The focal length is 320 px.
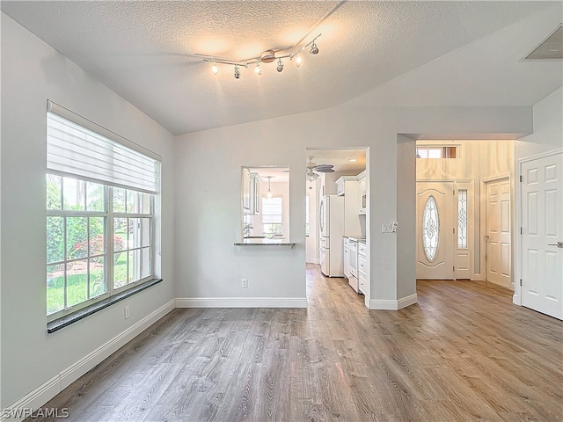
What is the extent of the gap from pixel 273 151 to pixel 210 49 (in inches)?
79.9

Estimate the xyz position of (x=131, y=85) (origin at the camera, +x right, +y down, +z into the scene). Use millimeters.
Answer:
(-1365, -1141, 2918)

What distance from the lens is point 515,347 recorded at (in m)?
3.12

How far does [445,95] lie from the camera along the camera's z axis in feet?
13.7

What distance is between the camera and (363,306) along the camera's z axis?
15.0ft

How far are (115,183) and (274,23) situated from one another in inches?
79.8

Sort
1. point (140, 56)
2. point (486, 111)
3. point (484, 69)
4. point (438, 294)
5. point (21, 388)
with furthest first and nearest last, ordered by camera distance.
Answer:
point (438, 294) > point (486, 111) > point (484, 69) > point (140, 56) > point (21, 388)

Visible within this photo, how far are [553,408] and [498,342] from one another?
1.24m

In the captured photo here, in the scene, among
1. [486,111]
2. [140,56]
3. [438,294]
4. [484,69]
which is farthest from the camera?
[438,294]

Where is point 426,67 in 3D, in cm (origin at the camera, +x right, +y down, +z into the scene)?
(164, -163, 362)

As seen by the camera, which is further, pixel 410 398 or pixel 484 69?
pixel 484 69

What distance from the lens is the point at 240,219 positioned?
4496mm

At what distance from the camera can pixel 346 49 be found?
9.63ft

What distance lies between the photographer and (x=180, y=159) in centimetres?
454

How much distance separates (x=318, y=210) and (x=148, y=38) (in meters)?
7.18

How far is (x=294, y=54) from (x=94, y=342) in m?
2.94

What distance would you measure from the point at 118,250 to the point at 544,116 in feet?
17.9

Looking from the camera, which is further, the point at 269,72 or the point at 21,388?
the point at 269,72

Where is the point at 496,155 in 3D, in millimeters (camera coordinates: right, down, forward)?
(4248, -1103, 6332)

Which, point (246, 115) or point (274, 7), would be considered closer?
point (274, 7)

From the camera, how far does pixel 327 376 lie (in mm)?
2502

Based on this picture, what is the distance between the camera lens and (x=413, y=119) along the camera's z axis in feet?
14.6

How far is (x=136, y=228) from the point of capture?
11.9 ft
